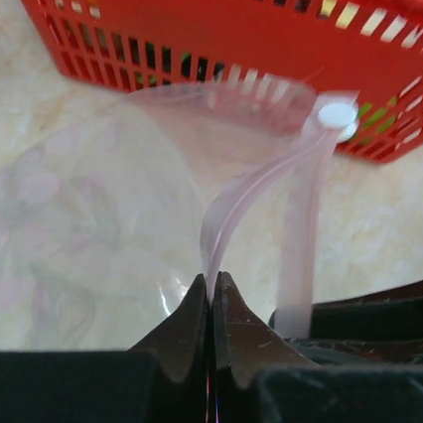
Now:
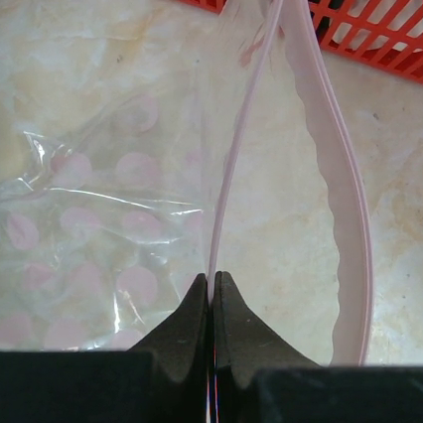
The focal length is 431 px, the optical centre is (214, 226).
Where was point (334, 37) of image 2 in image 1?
[208, 104]
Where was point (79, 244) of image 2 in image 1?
[6, 277]
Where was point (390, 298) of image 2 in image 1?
[275, 303]
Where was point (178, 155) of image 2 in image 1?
[92, 199]
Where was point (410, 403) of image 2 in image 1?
on the gripper
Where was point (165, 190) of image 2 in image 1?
[81, 227]
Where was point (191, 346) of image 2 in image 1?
on the gripper
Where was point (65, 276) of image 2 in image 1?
out of view
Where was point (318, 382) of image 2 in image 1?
on the gripper
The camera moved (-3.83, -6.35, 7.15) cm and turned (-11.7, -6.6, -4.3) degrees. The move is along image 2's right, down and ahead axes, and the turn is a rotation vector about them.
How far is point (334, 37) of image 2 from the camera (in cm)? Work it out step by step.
In image 1: (208, 104)
Lens distortion: small
Corrected for the turn = (208, 104) rotated by (11.7, 6.6, 4.3) degrees = (273, 2)
Shift in x = 273 - 334 = -61 px
Pixels from centre = 273 - 214 = 59 px
Depth = (focal length * move right - pixels from centre * move ahead) / shift = (431 * (-3.83) - 59 * 7.15) / (-61) = (-1650.73 - 421.85) / (-61) = -2072.58 / (-61) = 34.0 cm
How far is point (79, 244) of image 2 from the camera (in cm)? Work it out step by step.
In image 1: (6, 277)
Lens distortion: small
Corrected for the turn = (6, 277) rotated by (11.7, 6.6, 4.3) degrees = (64, 175)
Shift in y = 175 - 244 = -69 px
Pixels from centre = 175 - 226 = -51 px
Depth = (focal length * move down - pixels from centre * move ahead) / shift = (431 * (-6.35) - (-51) * 7.15) / (-69) = (-2736.85 - (-364.65)) / (-69) = -2372.2 / (-69) = 34.4 cm
